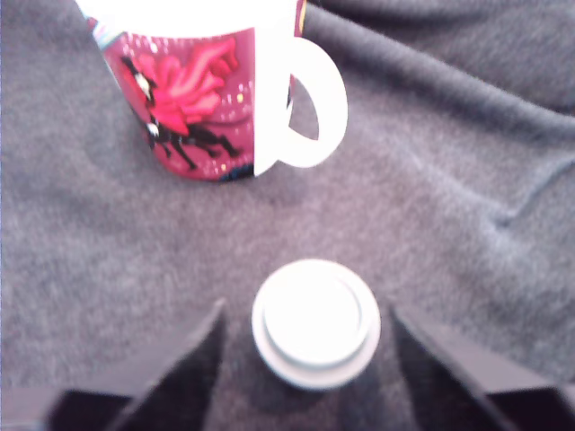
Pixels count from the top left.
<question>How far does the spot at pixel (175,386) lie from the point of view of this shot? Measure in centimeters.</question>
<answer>about 8.6 cm</answer>
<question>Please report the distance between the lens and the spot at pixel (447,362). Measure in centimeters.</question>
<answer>about 8.7 cm</answer>
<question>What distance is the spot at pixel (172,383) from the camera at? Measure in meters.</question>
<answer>about 0.085 m</answer>
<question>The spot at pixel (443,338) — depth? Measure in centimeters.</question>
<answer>about 9.8 cm</answer>
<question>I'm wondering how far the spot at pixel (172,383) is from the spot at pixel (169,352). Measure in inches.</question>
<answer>about 0.4 in</answer>
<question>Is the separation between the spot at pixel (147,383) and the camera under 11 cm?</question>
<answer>yes</answer>
